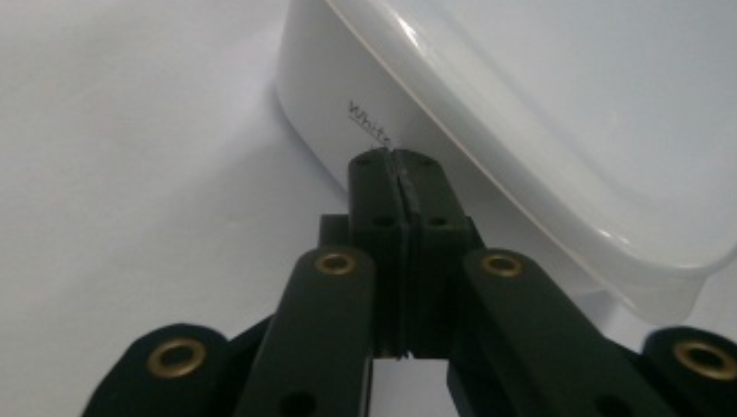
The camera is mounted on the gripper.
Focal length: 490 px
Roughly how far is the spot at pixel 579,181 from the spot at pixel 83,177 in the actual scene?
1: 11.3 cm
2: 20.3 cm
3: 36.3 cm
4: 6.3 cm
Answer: 1
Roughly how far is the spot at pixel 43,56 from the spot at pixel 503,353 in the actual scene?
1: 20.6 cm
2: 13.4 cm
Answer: 2
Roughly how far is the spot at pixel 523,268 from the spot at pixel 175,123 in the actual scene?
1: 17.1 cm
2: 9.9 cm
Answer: 2
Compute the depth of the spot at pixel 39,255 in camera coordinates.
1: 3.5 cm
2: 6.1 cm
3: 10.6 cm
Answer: 3
